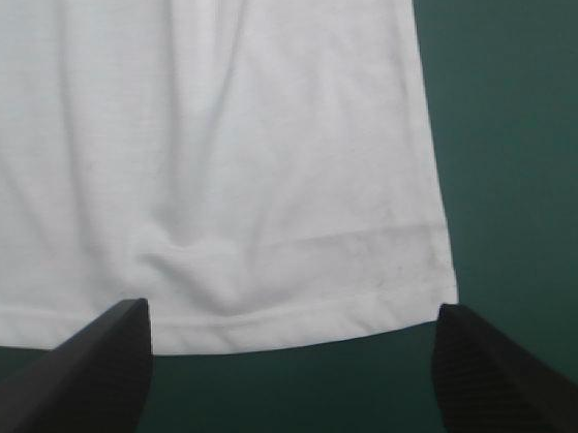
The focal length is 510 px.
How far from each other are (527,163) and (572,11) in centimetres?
7.8

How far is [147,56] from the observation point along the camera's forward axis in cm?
25.7

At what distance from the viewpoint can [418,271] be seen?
264mm

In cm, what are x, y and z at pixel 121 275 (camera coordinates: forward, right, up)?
(27.1, -8.8, -3.1)

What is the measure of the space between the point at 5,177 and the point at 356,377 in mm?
206

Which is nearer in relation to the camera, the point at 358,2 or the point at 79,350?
the point at 79,350

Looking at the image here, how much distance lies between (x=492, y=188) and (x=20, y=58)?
246 millimetres

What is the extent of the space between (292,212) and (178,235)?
61mm

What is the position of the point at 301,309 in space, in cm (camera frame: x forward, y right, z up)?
(26.6, 0.6, -4.8)

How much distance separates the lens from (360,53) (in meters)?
0.254

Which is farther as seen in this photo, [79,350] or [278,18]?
[278,18]

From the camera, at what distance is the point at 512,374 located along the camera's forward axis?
88 millimetres

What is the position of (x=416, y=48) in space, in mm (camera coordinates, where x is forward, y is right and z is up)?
(258, 64, 85)

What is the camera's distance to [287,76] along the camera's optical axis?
25.3cm

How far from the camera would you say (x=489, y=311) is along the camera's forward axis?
264 millimetres

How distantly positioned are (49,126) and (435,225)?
20.0cm

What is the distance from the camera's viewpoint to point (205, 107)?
251 millimetres

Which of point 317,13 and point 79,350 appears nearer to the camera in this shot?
point 79,350

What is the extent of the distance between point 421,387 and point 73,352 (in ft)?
0.705

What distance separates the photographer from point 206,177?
0.852ft

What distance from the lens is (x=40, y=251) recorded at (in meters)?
0.271
